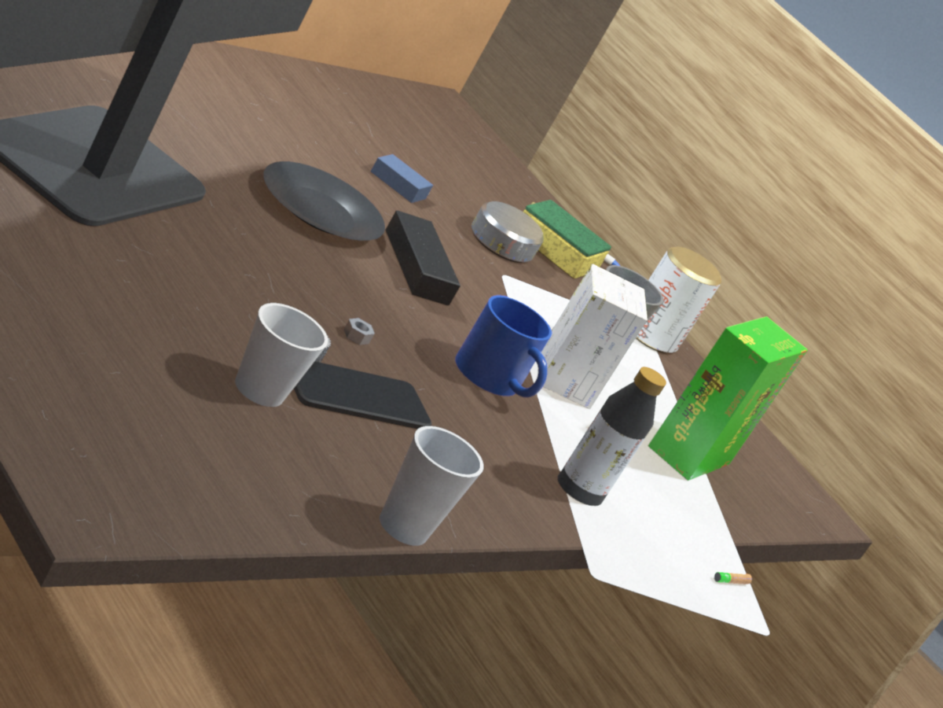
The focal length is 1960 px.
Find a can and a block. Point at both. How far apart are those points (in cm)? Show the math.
Can: pixel (680, 298), depth ≈ 230.2 cm
Block: pixel (401, 178), depth ≈ 234.5 cm
Offset across the image ≈ 35.9 cm
Depth offset = 234.5 - 230.2 = 4.3 cm
Straight-line distance = √(offset across the image² + depth offset²) = √(35.9² + 4.3²) = 36.2 cm
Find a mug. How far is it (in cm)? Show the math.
Position in the image: (505, 348)
Opposite edges: (472, 327), (547, 372)
Size in the image = √((547 - 472)² + (372 - 327)²) = 87 px
Real size ≈ 9.4 cm
Distance = focal length · real size / size in the image = 1960 · 9.4 / 87 = 211.8 cm
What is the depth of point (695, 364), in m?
2.365
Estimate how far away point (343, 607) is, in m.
3.185
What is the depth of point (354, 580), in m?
3.206
